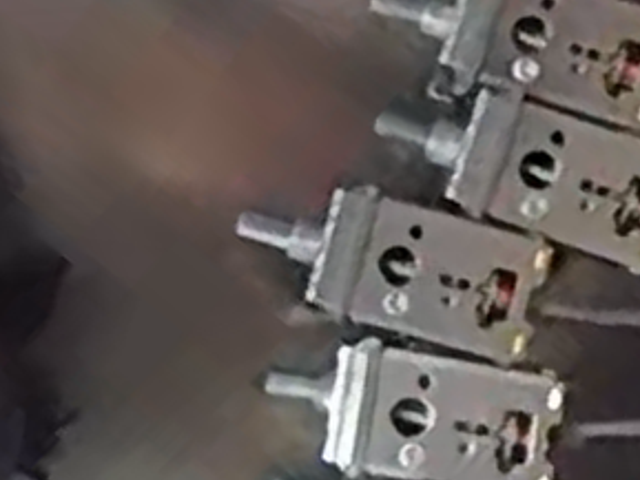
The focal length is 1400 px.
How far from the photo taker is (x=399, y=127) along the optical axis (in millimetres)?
268

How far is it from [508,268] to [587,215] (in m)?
0.02

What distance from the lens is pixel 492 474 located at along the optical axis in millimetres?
243

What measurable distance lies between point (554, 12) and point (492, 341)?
6.0 cm

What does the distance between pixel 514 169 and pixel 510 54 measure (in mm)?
21

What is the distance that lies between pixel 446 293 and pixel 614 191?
0.04 m

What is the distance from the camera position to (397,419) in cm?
24.6

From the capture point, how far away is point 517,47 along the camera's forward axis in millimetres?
253

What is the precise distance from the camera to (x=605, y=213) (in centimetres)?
24.9

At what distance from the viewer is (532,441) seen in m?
0.24

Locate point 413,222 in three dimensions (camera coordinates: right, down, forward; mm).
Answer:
(16, -3, 246)

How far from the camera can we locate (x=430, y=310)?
0.805 ft

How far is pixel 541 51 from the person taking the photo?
253 millimetres

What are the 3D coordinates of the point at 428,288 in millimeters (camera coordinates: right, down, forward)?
(19, 8, 245)

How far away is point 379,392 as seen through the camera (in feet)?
0.81

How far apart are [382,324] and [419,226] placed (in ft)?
0.06

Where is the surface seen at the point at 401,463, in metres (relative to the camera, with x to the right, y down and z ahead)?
(0.014, 0.038, 0.245)

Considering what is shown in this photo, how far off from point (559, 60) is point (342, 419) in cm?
7.4
